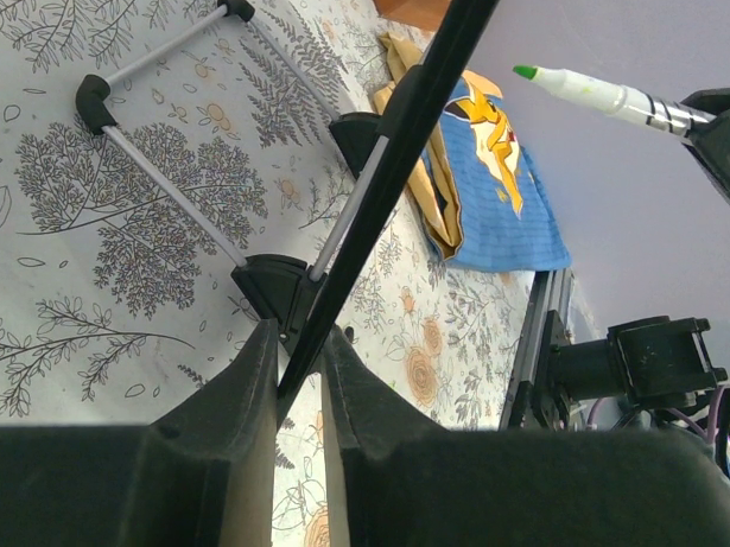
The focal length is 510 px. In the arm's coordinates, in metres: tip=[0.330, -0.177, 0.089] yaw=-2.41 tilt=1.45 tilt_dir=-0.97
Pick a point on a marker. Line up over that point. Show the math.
Marker: at (620, 101)
Spot straight below the gripper: (149, 386)
Gap right in the picture: about 0.043 m
Gap up in the picture: about 0.063 m
Picture right, in the arm's axes = (cos(yaw), sin(yaw)) = (cos(-2.41), sin(-2.41)) = (-0.744, -0.668)
Picture up, in the arm's axes = (-sin(yaw), cos(yaw)) = (0.668, -0.744)
Move = gap right * picture right + gap up * picture up = 0.043 * (-0.744, -0.668) + 0.063 * (0.668, -0.744) = (0.010, -0.076) m
Target = tip + move = (0.330, -0.177) + (0.010, -0.076) = (0.340, -0.253) m
Length of the move = sqrt(0.010^2 + (-0.076)^2) = 0.077 m
Already lined up (within 0.02 m)? 0.077 >= 0.02, so no
